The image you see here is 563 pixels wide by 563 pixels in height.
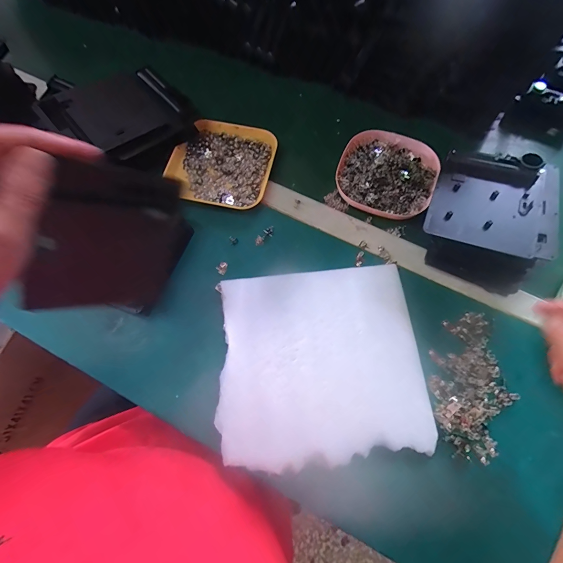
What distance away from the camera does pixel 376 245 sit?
0.427 meters

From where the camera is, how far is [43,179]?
0.191 meters

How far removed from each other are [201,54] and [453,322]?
23.10 inches

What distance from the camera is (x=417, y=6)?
39.6cm

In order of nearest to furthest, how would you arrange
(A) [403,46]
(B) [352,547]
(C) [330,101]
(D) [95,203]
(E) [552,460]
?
(D) [95,203], (E) [552,460], (A) [403,46], (C) [330,101], (B) [352,547]

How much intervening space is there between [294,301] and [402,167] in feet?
0.803

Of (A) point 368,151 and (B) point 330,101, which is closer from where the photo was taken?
(A) point 368,151

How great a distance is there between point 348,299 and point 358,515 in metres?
0.226

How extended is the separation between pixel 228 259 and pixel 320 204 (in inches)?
6.04

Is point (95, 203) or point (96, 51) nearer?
point (95, 203)

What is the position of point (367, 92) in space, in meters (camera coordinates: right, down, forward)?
(0.137, -0.300, 0.501)

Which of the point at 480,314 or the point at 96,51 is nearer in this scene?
the point at 480,314

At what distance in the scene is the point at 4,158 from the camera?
18.0 centimetres

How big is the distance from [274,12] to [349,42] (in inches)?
4.60

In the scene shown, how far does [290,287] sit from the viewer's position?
1.290ft

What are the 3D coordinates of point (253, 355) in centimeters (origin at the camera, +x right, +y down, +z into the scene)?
(-3.3, 8.6, 36.9)

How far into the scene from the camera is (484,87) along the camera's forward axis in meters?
0.427

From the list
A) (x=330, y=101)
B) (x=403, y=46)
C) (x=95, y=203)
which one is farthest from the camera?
(x=330, y=101)

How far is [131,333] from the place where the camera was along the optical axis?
39.3 centimetres

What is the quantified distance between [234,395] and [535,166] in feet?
1.401

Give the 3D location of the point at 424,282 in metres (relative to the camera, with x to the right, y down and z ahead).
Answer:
(0.187, 0.001, 0.412)

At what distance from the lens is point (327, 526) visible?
0.934 meters

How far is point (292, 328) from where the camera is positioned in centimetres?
37.8
